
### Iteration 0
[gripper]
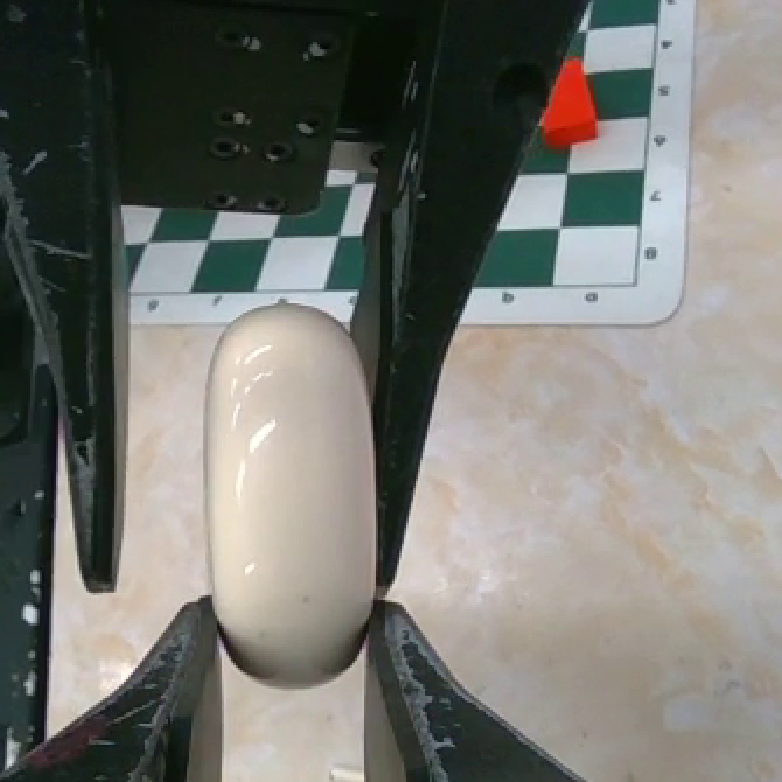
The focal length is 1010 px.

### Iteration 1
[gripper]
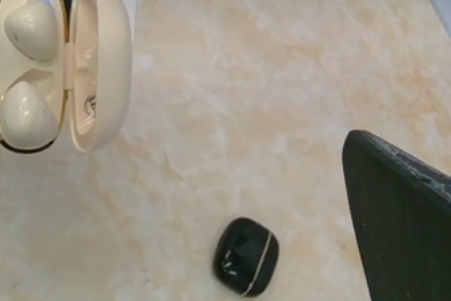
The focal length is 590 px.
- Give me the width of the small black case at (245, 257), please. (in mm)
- 44 mm
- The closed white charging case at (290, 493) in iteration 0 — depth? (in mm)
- 127 mm
